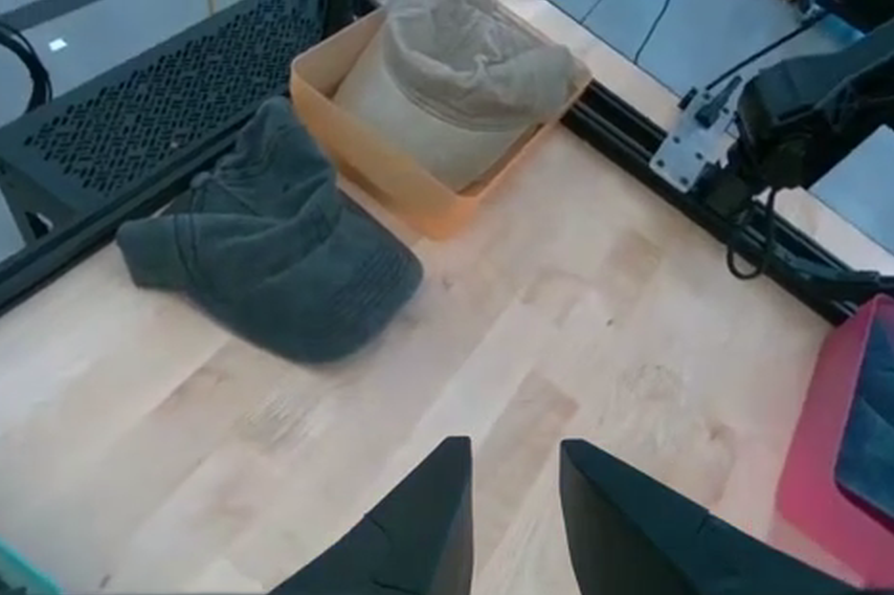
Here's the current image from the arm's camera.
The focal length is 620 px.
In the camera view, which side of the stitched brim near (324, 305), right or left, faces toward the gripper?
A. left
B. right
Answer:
B
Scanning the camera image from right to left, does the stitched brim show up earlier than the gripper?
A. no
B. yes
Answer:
A
